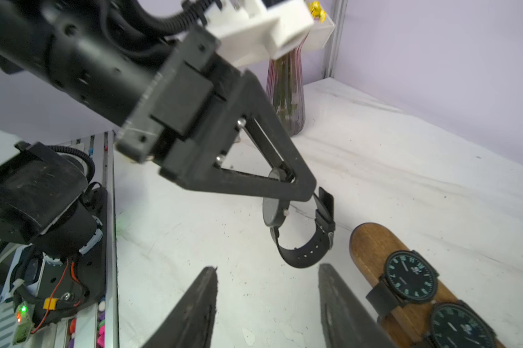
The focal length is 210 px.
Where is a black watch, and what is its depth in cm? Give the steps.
Location: (407, 283)
Endpoints: (371, 290), (434, 269)
Span in pixels = √((434 − 371)² + (290 − 269)²) = 66 px
Real span ≈ 5.8 cm
Distance = focal length × real span / span in pixels = 210 × 5.8 / 66 = 18.5 cm
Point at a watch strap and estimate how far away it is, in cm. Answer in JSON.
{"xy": [382, 299], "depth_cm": 19.3}
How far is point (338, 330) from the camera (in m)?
0.07
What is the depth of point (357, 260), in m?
0.22
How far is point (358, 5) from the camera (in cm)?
63.7
